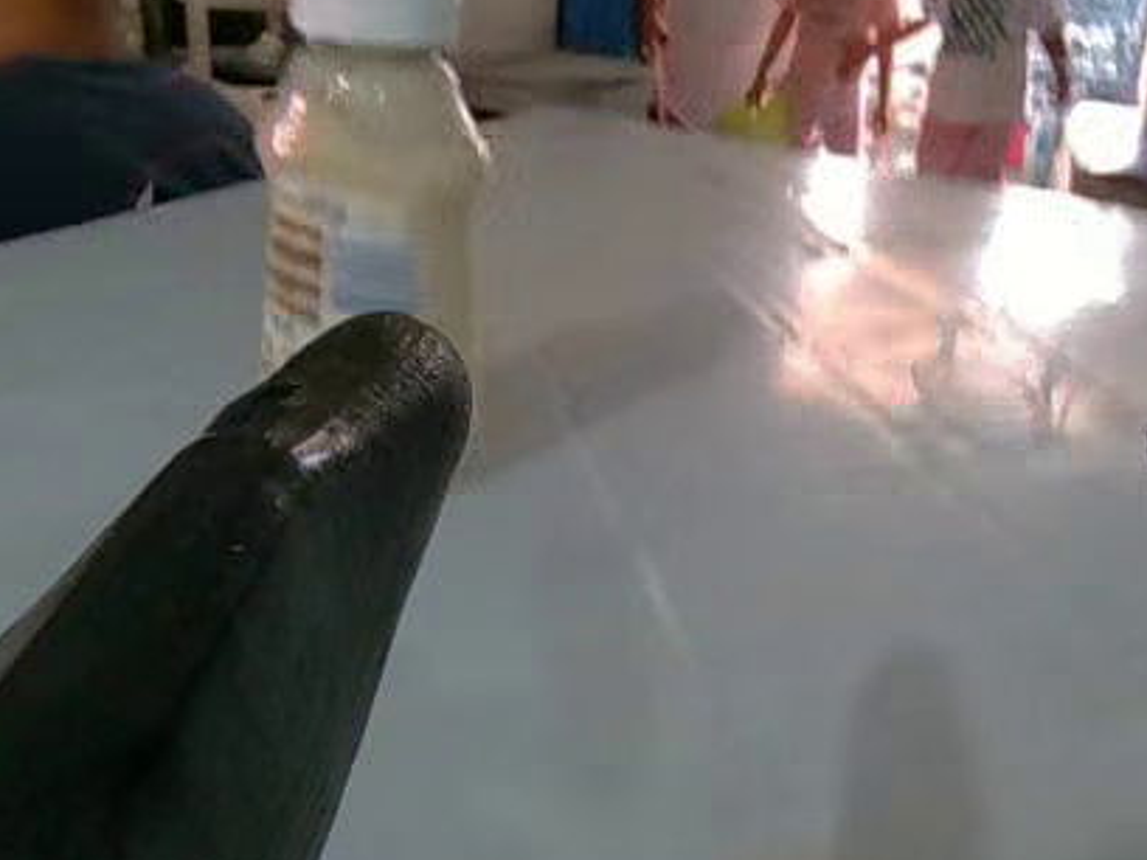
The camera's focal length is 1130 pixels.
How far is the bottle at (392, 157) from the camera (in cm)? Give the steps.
Actual size ≈ 5.6 cm
Edges: (262, 157), (490, 157)
Apparent size = 490 - 262 = 228 px
Distance from the camera = focal length * actual size / apparent size = 1130 * 5.6 / 228 = 27.8 cm
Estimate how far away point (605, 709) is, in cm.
24.7
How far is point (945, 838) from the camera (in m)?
0.221
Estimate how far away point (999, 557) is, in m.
0.323
